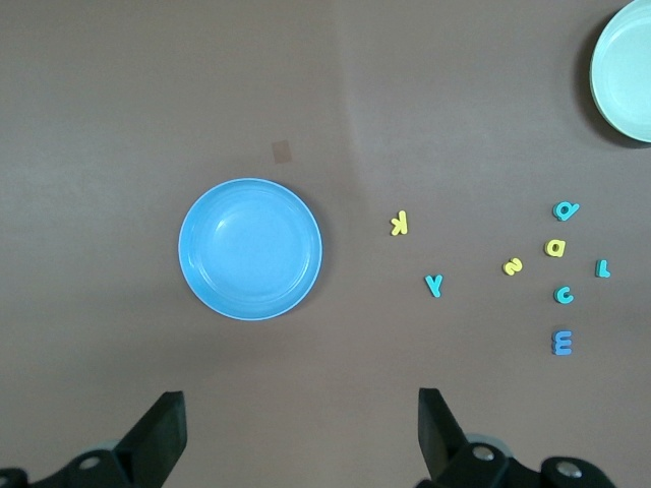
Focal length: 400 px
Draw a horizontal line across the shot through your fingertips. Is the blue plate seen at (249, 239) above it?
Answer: Yes.
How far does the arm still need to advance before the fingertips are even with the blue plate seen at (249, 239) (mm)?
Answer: 402 millimeters forward.
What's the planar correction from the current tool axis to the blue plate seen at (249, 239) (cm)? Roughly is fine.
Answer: Move 10 centimeters left and 4 centimeters up.
